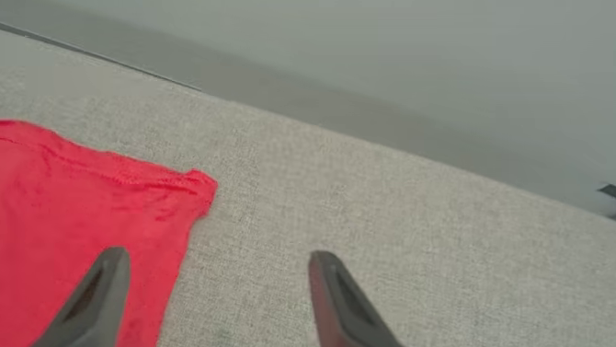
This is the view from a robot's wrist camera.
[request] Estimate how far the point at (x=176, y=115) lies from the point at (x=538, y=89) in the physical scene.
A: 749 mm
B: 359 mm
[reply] B: 359 mm
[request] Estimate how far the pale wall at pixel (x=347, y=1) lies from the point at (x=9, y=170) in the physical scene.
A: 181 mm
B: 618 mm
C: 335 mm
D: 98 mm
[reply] C: 335 mm
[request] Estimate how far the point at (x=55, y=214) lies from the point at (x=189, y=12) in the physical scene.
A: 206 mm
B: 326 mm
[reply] B: 326 mm
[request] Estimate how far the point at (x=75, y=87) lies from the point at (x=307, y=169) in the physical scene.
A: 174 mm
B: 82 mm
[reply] A: 174 mm
